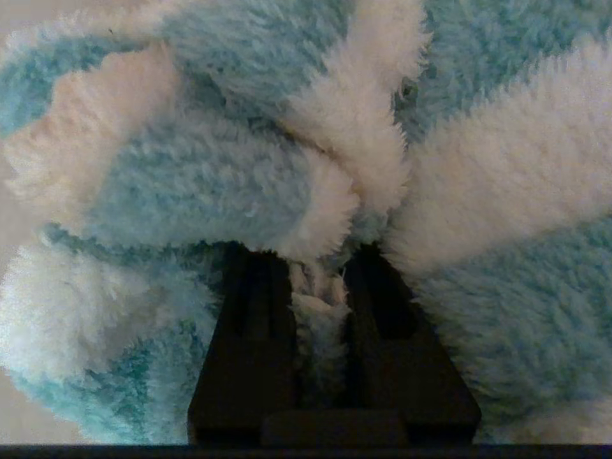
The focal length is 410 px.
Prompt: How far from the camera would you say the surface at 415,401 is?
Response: 0.068 m.

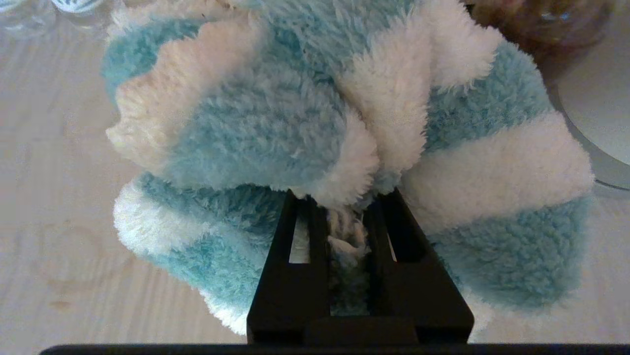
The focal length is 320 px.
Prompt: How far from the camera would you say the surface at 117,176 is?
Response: 0.289 m.

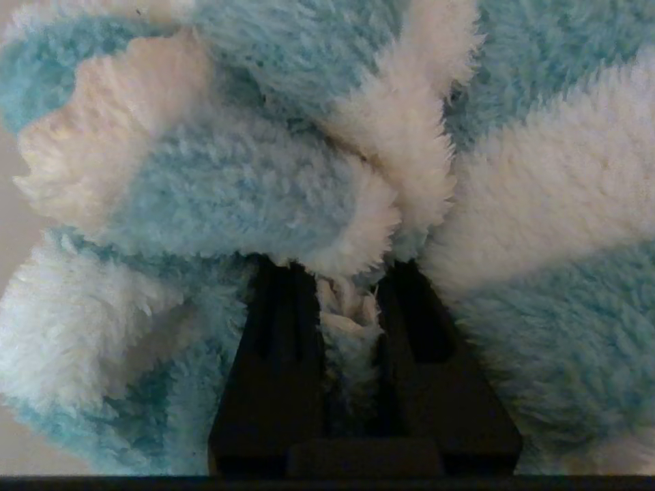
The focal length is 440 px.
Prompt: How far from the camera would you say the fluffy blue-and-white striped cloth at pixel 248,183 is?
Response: 0.079 m.

